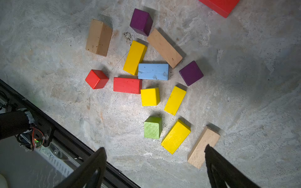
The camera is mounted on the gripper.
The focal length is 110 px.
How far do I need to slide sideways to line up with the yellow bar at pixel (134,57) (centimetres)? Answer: Roughly 3.8 cm left for the yellow bar at pixel (134,57).
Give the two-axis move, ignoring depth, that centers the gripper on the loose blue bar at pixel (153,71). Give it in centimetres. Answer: Just 0.1 cm left and 3.0 cm up.
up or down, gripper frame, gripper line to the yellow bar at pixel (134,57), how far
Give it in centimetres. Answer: Around 5.2 cm up, I think.
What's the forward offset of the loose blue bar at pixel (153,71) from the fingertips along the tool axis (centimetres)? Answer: The loose blue bar at pixel (153,71) is 13.9 cm ahead.
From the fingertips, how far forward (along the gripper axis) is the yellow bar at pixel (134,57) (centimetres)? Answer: 15.8 cm forward.
